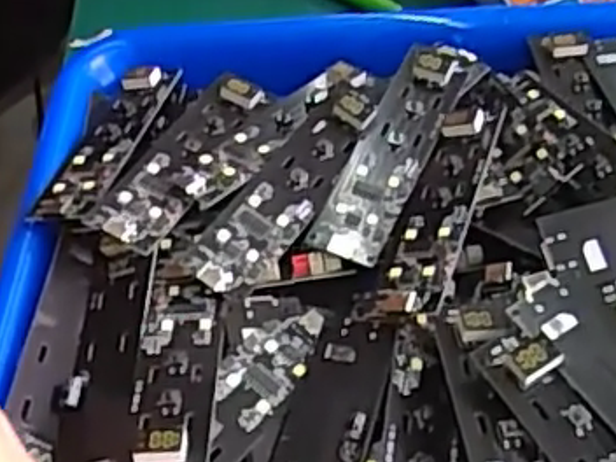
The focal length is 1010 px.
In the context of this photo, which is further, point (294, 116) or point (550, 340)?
point (294, 116)

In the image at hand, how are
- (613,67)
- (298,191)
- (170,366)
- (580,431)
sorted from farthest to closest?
(613,67)
(298,191)
(170,366)
(580,431)

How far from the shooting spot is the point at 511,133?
0.339 meters

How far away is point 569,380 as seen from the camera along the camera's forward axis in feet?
0.852

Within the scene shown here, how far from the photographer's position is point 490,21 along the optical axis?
378mm

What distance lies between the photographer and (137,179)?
32.6 cm

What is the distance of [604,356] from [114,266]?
15.1 centimetres

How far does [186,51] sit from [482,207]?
14.0 centimetres

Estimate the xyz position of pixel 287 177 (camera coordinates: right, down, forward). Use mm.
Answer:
(-7, -18, 328)

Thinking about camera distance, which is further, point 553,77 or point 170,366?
point 553,77

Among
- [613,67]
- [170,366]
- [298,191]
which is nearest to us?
[170,366]

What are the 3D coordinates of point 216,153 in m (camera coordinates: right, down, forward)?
(-0.031, -0.026, 0.338)

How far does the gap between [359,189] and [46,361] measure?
0.110 meters

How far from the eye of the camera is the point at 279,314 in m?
0.303

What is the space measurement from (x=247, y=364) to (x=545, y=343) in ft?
0.277

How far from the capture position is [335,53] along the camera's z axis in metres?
0.371

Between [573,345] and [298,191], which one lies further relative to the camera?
[298,191]

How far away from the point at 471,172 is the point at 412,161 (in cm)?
2.2

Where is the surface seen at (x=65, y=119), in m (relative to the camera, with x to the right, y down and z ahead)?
(-0.086, -0.040, 0.359)

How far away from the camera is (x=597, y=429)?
0.250 m

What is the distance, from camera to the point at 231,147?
0.341 meters

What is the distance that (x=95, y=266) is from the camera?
0.322 metres

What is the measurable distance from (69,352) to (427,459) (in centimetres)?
11.3
